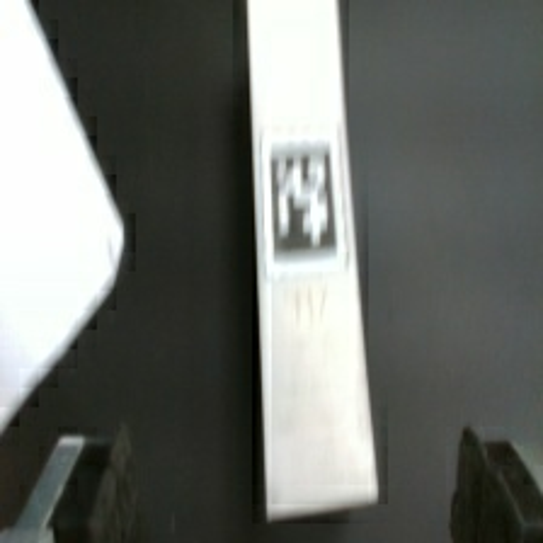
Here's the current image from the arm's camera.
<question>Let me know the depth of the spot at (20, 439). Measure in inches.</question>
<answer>roughly 5.3 in</answer>
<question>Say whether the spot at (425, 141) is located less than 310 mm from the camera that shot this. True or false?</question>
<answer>true</answer>
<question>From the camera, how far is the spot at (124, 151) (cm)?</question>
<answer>roughly 15.6 cm</answer>
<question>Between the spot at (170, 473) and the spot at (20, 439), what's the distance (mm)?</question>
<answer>roughly 53 mm</answer>
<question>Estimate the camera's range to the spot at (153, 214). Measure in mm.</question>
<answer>roughly 151 mm</answer>
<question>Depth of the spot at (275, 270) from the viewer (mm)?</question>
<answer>roughly 116 mm</answer>
